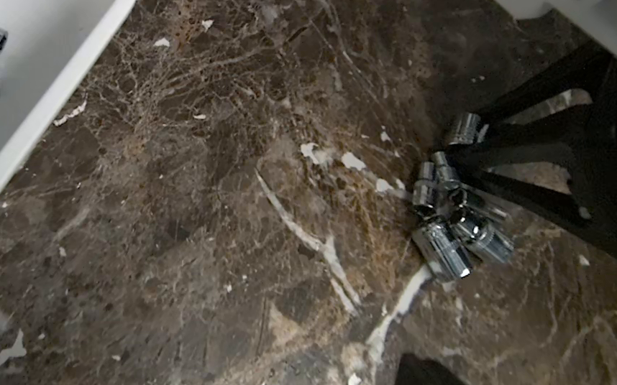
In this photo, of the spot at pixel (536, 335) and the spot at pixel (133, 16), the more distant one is the spot at pixel (536, 335).
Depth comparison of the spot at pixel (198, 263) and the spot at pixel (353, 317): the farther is the spot at pixel (353, 317).
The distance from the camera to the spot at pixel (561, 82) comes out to 9.8 inches.
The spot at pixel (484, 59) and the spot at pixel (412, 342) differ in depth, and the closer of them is the spot at pixel (412, 342).
